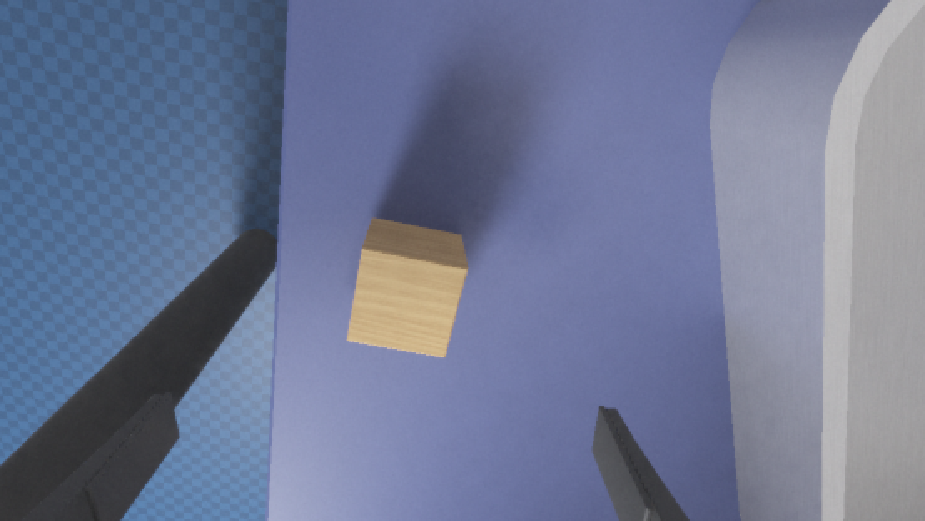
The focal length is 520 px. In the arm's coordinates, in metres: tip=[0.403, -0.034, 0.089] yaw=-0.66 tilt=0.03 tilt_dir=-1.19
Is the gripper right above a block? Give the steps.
Block: pixel (408, 288)
Where the gripper would land: (396, 307)
Gap right in the image ≈ 0.005 m
Gap up in the image ≈ 0.009 m
Image right, in the arm's axes = (cos(yaw), sin(yaw)) = (cos(-0.66), sin(-0.66)) = (0.790, -0.613)
Image up, in the arm's axes = (-sin(yaw), cos(yaw)) = (0.613, 0.790)
Move = gap right × image right + gap up × image up = 0.005 × (0.790, -0.613) + 0.009 × (0.613, 0.790) = (0.009, 0.004) m
Goal = tip + move = (0.403, -0.034) + (0.009, 0.004) = (0.412, -0.030) m
Length of the move = √(0.009² + 0.004²) = 0.010 m
Lined up (within 0.02 m)? 0.010 < 0.02, so yes
